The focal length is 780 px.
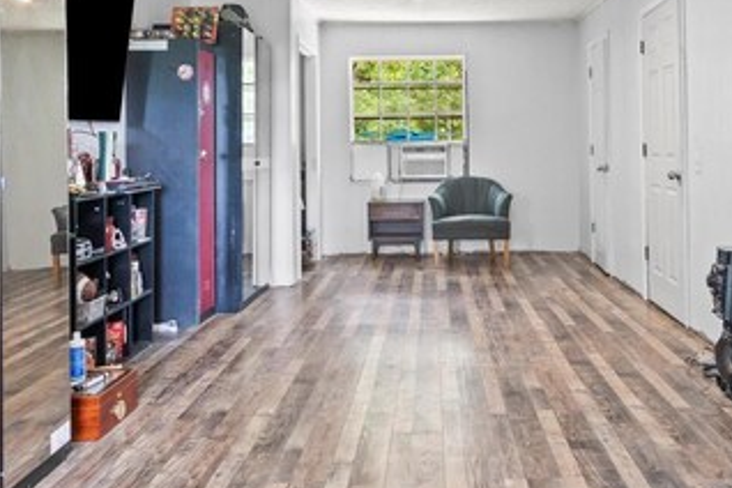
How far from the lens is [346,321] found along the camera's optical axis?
5546 millimetres

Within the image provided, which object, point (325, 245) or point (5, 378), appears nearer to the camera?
point (5, 378)

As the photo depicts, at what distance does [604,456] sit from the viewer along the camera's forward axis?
2988 millimetres

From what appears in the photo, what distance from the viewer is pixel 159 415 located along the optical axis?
3.69 m

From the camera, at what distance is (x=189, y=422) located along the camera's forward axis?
11.7ft

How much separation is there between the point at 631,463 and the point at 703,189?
2282 millimetres

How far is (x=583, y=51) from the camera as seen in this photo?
8.33m

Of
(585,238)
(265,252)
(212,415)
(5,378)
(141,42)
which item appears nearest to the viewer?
(5,378)

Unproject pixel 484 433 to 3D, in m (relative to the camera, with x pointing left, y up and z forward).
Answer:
(-0.50, -0.77, 3.29)

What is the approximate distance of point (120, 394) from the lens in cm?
361

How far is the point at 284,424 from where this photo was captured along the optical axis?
349cm

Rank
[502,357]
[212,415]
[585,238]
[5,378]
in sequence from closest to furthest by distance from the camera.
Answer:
[5,378] → [212,415] → [502,357] → [585,238]

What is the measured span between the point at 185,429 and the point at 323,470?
79 centimetres

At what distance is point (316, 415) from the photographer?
11.8 ft

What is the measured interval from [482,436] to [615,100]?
4466mm

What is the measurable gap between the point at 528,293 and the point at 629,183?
1.27m

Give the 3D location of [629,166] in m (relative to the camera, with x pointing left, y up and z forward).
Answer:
(-2.23, 0.65, 6.40)

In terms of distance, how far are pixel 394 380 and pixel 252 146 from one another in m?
3.04

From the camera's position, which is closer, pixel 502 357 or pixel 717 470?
pixel 717 470

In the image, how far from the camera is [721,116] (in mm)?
4232

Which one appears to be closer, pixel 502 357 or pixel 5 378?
pixel 5 378

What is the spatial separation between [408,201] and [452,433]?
18.2 ft

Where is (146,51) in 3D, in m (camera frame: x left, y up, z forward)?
(1.45, 1.29, 5.26)
